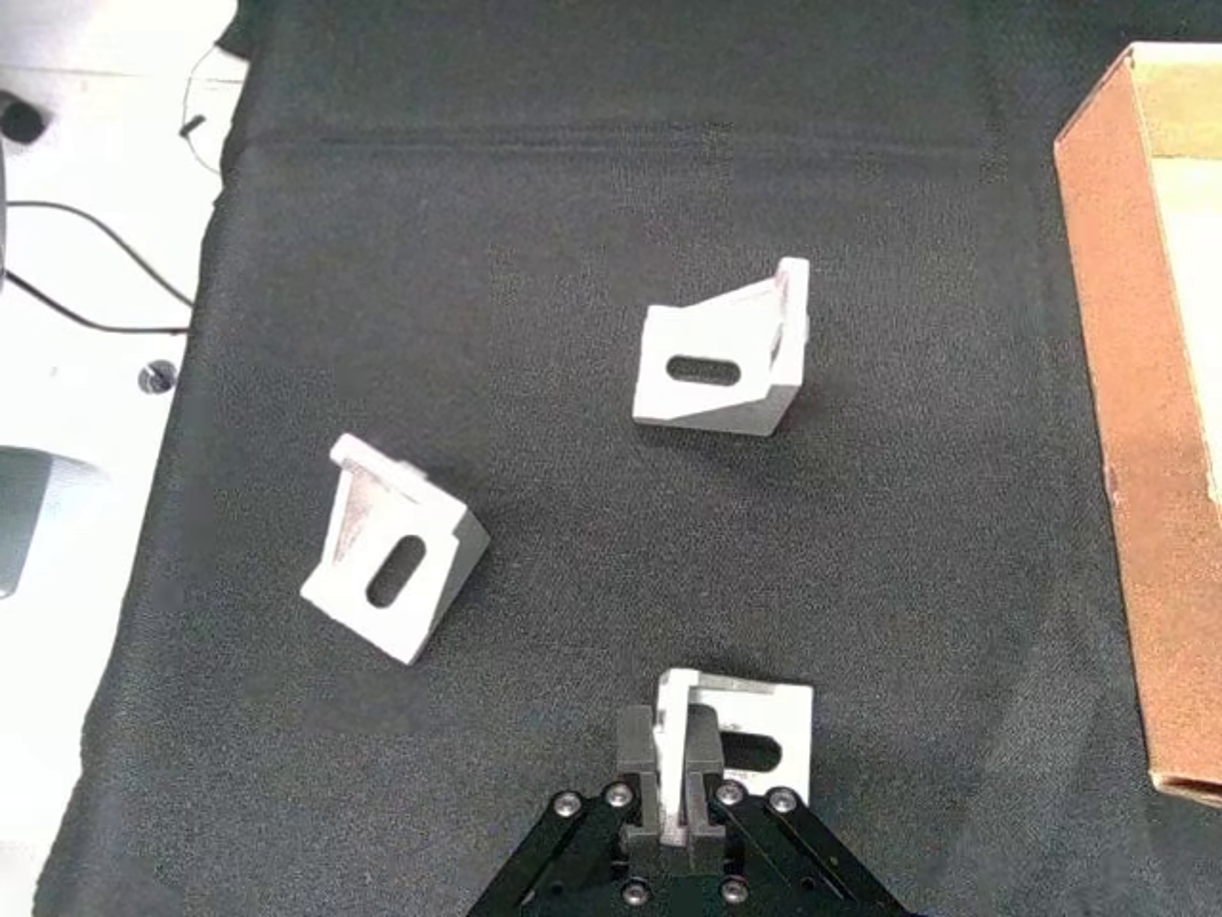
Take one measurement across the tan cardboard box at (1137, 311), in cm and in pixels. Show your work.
Real span: about 17.6 cm
Edge pixels: (1137, 44), (1137, 679)
Span in pixels = 679 - 44 = 635 px
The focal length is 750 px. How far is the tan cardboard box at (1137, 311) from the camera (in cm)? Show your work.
Distance from the camera = focal length * real span / span in pixels = 750 * 17.6 / 635 = 20.8 cm
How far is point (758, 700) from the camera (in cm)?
15.9
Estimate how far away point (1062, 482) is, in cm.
21.6
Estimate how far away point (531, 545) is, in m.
0.213
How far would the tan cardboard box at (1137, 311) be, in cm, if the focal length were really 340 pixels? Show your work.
Distance from the camera = focal length * real span / span in pixels = 340 * 17.6 / 635 = 9.4 cm
